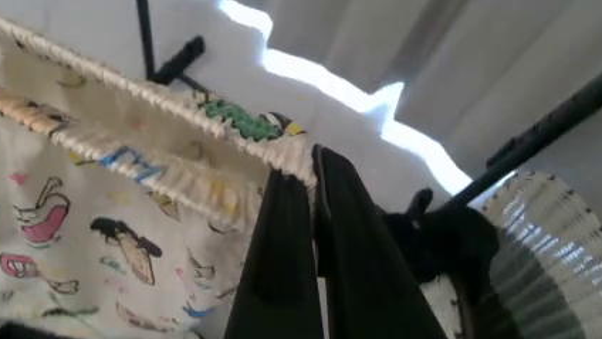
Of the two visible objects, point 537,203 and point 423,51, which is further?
point 423,51

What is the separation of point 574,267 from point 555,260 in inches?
1.30

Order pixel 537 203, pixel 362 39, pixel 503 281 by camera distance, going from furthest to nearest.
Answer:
pixel 362 39, pixel 503 281, pixel 537 203

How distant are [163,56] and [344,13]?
0.49 m

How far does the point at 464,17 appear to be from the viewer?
950mm

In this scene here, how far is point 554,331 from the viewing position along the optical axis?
0.85 m

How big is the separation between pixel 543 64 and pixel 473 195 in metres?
0.34

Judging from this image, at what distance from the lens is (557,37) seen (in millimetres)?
882

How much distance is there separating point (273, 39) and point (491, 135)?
608 mm

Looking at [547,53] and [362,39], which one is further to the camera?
[362,39]

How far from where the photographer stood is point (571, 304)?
0.80 m

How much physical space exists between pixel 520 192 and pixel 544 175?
0.148 feet

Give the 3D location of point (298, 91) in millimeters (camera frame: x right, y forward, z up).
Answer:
(-8, 1259, 213)

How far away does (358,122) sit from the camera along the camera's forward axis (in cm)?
125.2

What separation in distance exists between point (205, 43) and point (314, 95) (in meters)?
0.34

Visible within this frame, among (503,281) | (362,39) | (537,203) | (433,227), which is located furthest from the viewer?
(362,39)

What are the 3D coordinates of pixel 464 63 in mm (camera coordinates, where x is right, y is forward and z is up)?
(353, 1020, 231)

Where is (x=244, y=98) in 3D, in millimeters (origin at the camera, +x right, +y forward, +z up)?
(-152, 1223, 190)

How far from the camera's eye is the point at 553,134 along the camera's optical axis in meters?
0.61

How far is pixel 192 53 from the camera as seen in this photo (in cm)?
121.8

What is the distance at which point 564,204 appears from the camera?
761 mm

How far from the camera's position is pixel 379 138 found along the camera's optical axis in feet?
4.09
